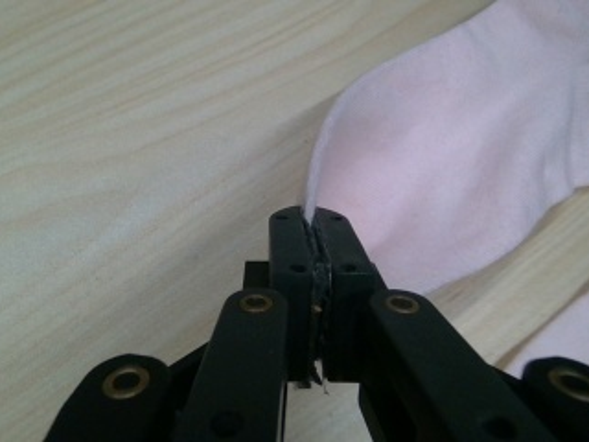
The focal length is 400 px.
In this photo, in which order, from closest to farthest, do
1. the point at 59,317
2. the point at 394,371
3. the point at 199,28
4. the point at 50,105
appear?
the point at 394,371 < the point at 59,317 < the point at 50,105 < the point at 199,28

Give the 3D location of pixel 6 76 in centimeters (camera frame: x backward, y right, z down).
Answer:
(-14.2, -10.8, -5.4)

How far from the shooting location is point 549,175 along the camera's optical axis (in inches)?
5.96

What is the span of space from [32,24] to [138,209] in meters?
0.090

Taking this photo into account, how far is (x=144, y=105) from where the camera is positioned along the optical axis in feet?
0.485

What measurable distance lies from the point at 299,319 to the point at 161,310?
6.4 centimetres

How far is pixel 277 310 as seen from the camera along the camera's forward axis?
7.1 cm

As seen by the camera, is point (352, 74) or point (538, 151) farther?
point (352, 74)

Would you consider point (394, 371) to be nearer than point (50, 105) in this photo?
Yes

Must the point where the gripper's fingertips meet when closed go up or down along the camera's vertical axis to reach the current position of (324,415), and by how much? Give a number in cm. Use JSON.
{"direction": "down", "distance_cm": 5.3}

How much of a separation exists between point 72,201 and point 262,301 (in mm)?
93

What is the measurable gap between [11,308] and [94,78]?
88mm

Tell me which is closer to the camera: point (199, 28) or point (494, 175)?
point (494, 175)

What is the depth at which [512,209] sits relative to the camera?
0.436 feet

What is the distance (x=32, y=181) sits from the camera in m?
0.132

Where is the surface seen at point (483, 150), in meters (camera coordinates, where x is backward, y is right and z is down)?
(-0.145, 0.066, -0.025)

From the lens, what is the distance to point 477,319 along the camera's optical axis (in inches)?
5.66

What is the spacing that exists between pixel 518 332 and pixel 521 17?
12.3cm

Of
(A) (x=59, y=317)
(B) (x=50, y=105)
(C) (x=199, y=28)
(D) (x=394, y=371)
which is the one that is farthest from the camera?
(C) (x=199, y=28)

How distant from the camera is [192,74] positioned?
0.156m

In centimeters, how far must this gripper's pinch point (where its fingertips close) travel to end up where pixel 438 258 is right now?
4.6

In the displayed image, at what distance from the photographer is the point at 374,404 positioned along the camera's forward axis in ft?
0.245

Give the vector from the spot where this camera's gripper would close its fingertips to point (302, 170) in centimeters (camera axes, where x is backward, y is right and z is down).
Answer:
(-3.6, 0.0, -2.6)

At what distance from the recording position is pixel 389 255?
130 millimetres

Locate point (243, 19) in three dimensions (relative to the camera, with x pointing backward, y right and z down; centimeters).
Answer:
(-16.8, -2.2, -8.6)

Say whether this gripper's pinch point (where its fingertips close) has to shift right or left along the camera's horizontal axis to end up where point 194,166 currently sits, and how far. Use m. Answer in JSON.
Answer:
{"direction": "left", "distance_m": 0.039}

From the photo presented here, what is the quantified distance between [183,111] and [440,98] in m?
0.094
